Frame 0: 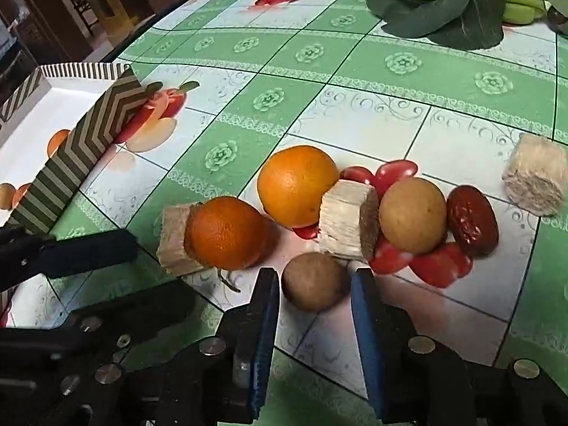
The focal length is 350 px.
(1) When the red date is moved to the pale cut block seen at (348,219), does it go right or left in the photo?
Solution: Left
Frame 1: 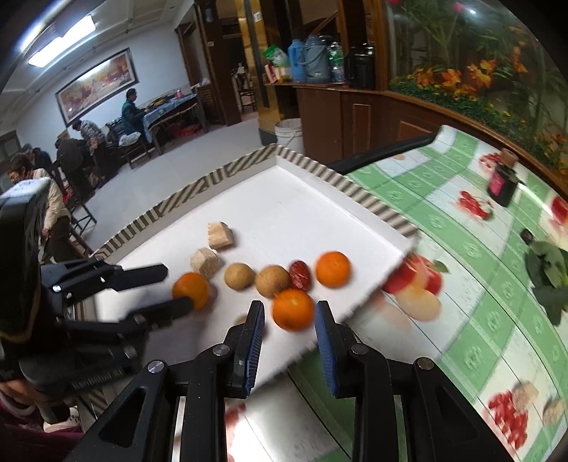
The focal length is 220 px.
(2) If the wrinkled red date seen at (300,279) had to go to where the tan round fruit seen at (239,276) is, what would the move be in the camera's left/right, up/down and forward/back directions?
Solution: Left: 5.1 centimetres, up: 0.2 centimetres and forward: 0.3 centimetres
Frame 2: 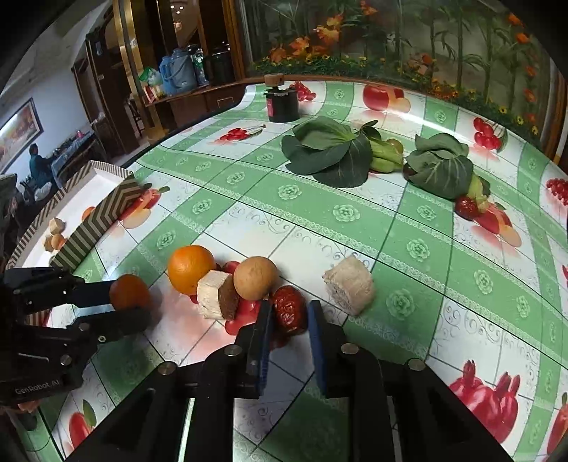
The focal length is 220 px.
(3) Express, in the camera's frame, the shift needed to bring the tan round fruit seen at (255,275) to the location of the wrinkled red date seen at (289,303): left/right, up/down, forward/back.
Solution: Right: 1.9 centimetres, down: 1.5 centimetres and back: 0.5 centimetres
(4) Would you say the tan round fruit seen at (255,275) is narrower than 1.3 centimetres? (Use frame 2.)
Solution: No
